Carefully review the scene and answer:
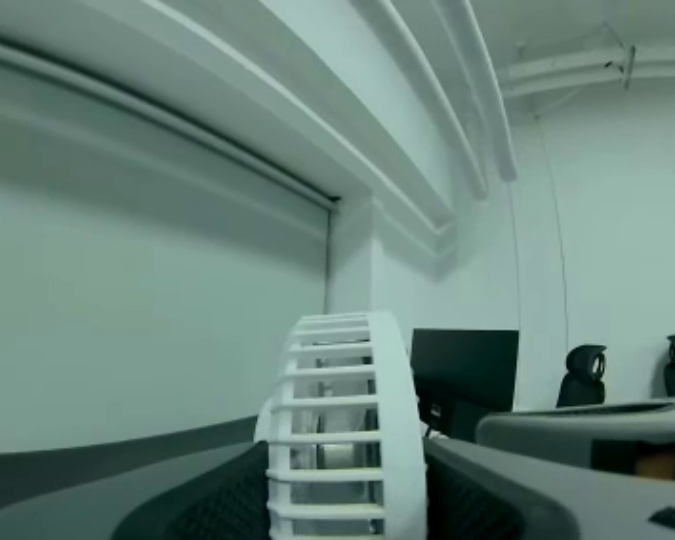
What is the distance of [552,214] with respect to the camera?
5.349ft

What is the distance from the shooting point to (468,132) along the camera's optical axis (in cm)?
178.6

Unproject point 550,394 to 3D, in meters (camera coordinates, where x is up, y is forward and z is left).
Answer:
(-0.723, 1.402, -1.291)

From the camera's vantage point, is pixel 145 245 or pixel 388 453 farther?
pixel 145 245

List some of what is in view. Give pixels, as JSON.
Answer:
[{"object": "fan", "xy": [340, 466]}]

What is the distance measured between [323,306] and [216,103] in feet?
2.66

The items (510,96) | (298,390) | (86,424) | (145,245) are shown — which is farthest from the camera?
(510,96)

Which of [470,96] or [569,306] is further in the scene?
[470,96]

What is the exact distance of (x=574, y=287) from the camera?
1.47 m

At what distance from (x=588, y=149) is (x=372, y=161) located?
161.4 centimetres

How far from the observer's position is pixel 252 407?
82.5 cm

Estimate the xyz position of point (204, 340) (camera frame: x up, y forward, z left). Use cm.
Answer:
(-18.9, 73.1, 36.4)

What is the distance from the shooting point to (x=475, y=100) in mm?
913

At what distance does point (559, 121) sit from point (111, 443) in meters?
2.74

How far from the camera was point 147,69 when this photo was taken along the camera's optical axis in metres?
0.56

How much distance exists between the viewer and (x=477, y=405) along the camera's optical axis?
737 millimetres

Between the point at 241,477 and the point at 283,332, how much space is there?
0.94m

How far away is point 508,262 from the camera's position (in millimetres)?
1724
